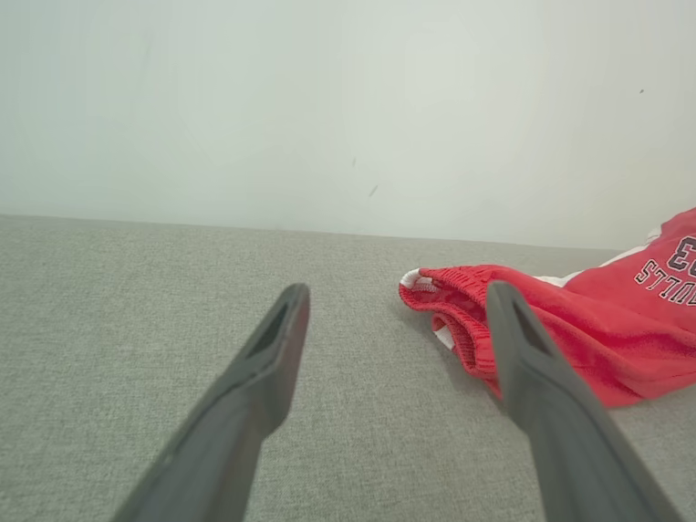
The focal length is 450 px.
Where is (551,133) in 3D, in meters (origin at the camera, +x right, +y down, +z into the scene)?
(0.296, -0.185, 0.624)

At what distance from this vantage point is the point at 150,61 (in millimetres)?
496

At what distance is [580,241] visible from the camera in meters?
0.723

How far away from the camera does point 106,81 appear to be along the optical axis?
0.496 m

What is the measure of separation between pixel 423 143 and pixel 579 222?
31.9cm

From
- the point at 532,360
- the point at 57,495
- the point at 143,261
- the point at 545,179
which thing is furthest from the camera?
the point at 545,179

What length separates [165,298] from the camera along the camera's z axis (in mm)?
299

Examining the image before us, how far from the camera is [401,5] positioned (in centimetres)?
51.6

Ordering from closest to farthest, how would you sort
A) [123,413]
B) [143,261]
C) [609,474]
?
[609,474]
[123,413]
[143,261]

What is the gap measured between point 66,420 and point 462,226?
562 mm

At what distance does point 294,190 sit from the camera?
0.590 meters

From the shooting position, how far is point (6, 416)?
207 millimetres

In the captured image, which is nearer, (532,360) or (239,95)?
(532,360)

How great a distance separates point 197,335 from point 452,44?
468mm

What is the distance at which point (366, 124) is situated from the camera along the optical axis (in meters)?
0.569

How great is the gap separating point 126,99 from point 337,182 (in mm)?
251

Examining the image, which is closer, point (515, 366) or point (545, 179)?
point (515, 366)

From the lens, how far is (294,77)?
20.84 inches

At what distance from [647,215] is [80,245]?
821 mm

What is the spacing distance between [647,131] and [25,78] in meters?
0.813

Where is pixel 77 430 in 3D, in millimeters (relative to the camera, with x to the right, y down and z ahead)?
(-121, 77, 206)

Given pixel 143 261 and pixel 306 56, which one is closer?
pixel 143 261

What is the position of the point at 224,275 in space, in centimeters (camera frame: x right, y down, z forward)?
(-8.9, 1.1, 33.8)
